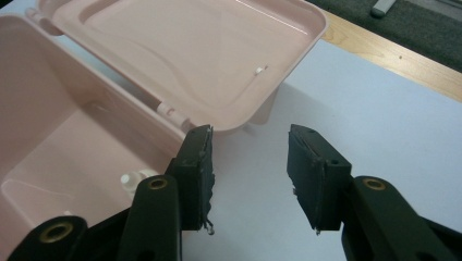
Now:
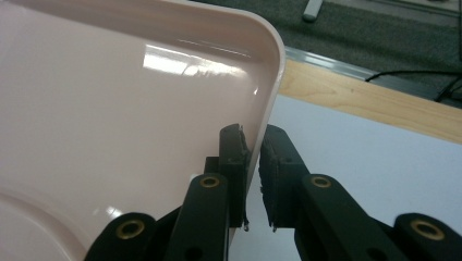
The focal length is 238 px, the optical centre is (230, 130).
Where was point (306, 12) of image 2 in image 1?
[376, 7]
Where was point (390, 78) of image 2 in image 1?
hidden
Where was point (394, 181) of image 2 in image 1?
[416, 130]
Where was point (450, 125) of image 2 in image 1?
out of view
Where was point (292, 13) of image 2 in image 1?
[360, 5]
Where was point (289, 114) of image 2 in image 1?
[335, 60]
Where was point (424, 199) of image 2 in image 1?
[439, 150]
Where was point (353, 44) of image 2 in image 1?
[418, 48]
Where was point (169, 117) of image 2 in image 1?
[245, 19]
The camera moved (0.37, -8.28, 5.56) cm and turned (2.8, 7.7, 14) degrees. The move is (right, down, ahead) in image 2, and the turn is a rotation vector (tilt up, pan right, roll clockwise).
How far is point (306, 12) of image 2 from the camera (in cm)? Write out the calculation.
Match in image 1: (376, 7)
Lens distortion: small
With the camera's turn undone = (376, 7) rotated by (-2.8, -7.7, -14) degrees = (303, 3)
Disparity in y = 3 − 12 = -9 px, too small to triangulate
Depth ≈ 123.1 cm
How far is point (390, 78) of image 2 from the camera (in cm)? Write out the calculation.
Match in image 1: hidden, so can't triangulate
Depth ≈ 110.0 cm
